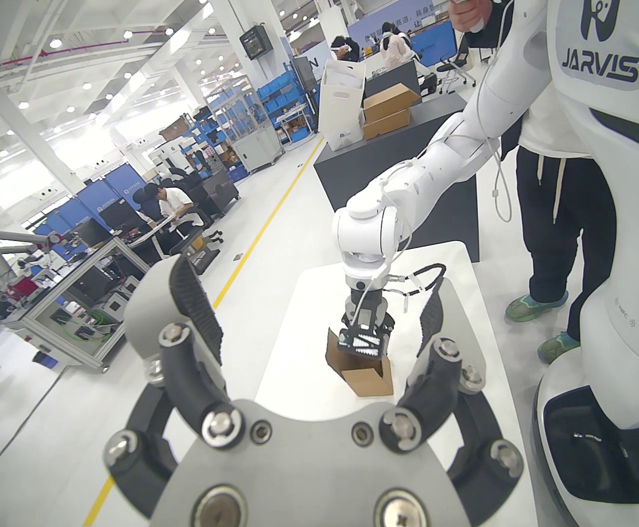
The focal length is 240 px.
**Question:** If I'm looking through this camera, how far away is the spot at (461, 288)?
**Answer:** Approx. 62.5 cm

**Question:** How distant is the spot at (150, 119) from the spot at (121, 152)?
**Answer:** Approx. 131.7 cm

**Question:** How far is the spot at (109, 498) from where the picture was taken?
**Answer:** Approx. 130.8 cm

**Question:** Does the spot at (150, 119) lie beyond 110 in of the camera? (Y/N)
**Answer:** Y

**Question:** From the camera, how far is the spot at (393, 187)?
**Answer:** Approx. 36.2 cm

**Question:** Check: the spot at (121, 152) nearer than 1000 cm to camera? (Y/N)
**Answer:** Y

